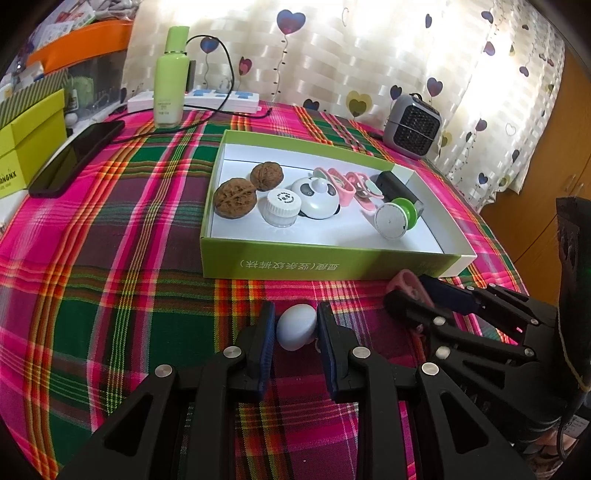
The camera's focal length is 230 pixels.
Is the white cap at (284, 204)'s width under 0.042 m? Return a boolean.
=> true
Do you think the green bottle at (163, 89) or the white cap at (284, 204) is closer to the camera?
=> That's the white cap.
